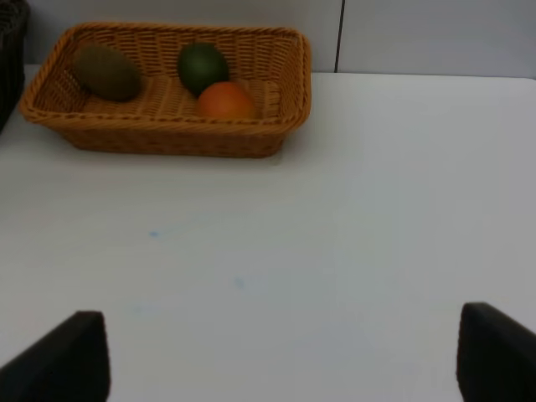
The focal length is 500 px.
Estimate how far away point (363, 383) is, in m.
0.382
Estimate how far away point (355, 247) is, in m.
0.472
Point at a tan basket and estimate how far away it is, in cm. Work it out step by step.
Position in the image: (168, 135)
Endpoints: (28, 85), (310, 94)
Size in pixels = √((310 − 28)² + (94 − 85)²) = 282 px
True size ≈ 29.7 cm
Depth = focal length × true size / size in pixels = 500 × 29.7 / 282 = 52.7 cm
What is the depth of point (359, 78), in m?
0.666
